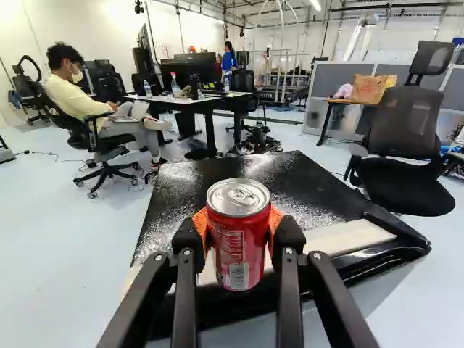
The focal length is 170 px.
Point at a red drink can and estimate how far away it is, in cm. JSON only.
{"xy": [237, 201], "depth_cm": 14.3}
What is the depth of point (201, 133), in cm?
352.7
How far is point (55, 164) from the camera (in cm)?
233.6
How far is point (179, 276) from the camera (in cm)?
10.8
